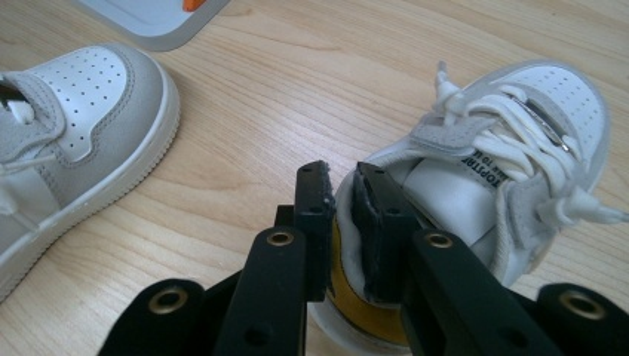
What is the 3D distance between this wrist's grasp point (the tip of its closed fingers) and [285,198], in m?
0.054

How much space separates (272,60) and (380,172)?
12.2 cm

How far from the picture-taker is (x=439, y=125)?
0.108 meters

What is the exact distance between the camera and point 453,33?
19.3 cm

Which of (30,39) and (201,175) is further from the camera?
(30,39)

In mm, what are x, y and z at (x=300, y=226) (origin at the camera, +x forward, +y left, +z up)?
(81, 3, -12)

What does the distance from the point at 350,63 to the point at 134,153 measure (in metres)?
0.125

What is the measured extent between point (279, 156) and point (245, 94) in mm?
44

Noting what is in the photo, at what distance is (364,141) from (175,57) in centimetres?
12.5

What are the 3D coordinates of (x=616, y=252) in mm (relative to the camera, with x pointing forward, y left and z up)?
(148, -140, -34)

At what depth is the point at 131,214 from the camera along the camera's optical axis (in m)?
0.161

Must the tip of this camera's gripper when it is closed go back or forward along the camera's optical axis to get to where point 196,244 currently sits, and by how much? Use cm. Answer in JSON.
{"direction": "forward", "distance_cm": 4.2}

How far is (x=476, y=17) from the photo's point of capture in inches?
7.77

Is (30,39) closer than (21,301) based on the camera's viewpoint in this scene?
No

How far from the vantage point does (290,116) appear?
17.7cm

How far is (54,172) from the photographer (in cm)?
12.6

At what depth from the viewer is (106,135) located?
138 mm

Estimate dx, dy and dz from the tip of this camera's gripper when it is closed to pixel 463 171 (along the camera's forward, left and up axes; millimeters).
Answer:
(-15, -37, 11)

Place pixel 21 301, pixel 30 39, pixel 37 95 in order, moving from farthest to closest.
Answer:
pixel 30 39 → pixel 21 301 → pixel 37 95

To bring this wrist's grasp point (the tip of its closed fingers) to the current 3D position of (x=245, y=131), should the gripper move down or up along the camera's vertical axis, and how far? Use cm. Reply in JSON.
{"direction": "up", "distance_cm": 3.4}

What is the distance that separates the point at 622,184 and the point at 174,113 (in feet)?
0.743

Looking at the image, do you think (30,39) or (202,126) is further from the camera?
(30,39)

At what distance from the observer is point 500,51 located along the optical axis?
0.188 m

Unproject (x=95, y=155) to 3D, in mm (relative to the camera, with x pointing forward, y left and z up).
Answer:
(137, 93, 10)

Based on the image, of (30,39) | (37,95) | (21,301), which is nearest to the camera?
(37,95)

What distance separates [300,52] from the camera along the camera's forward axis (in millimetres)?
192

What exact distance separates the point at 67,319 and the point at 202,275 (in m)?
0.063
